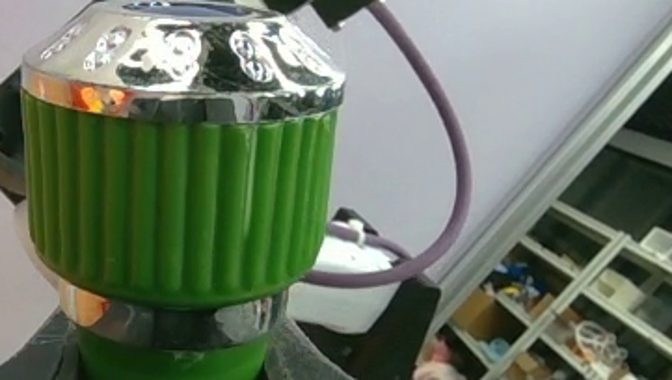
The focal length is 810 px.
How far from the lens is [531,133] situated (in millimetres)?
891

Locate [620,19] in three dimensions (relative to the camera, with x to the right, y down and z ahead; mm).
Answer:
(279, -171, 882)

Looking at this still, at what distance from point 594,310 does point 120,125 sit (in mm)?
5376

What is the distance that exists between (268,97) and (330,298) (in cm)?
42.3

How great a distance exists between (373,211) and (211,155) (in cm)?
77.9

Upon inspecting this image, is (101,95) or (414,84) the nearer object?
(101,95)

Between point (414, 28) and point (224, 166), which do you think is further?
point (414, 28)

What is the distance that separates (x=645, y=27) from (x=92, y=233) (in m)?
0.880

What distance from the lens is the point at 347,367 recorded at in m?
0.555

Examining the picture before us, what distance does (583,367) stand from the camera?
4.903 m

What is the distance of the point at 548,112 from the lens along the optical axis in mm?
889

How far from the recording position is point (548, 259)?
552.8 centimetres

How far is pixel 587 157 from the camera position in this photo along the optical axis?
90.6cm

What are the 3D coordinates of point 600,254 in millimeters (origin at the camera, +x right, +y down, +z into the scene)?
(1563, 395, 5269)

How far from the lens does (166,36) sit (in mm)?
93

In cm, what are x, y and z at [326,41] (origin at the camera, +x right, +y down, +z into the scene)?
(-1.2, -14.5, 80.7)

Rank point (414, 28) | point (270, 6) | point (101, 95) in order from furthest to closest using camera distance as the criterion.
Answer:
1. point (414, 28)
2. point (270, 6)
3. point (101, 95)

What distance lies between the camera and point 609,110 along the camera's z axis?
2.943 ft

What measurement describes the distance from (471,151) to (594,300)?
4.540m

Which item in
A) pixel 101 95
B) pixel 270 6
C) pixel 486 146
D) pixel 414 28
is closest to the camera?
pixel 101 95

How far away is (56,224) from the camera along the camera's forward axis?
97 millimetres

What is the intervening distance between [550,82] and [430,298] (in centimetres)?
41.8

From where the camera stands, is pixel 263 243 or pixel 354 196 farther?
pixel 354 196
